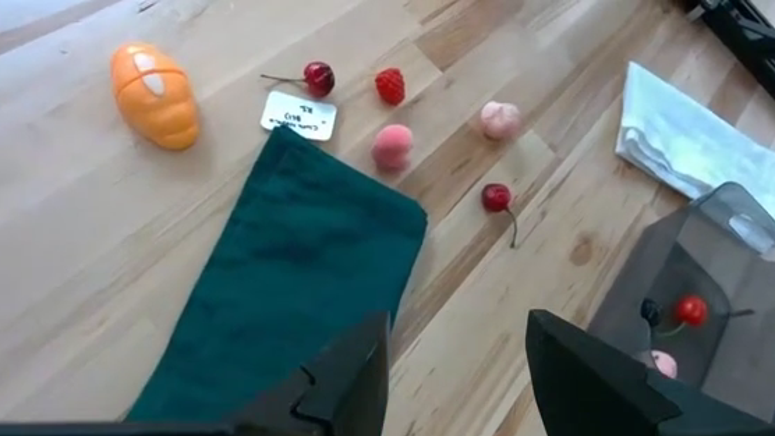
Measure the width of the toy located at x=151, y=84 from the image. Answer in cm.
~4.3 centimeters.
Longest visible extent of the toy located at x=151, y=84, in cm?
~6.7 centimeters.
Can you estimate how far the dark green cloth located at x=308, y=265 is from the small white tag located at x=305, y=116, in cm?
~11.7 centimeters.
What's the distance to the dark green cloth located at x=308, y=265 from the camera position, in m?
~0.297 meters.
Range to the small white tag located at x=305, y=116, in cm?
~33.4 centimeters.
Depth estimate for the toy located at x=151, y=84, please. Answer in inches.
~10.6 inches.
